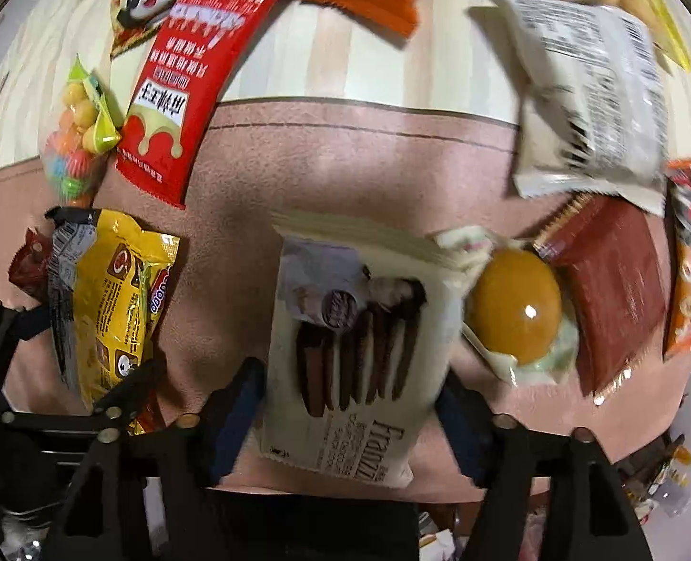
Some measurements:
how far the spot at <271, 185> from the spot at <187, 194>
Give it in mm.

About 42 mm.

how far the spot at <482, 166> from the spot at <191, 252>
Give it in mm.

About 132 mm.

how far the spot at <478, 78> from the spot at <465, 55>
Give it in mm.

About 12 mm.

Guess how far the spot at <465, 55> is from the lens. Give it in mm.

About 92 mm.

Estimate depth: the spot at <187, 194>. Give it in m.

About 0.117 m.

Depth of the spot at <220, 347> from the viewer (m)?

About 0.127 m.

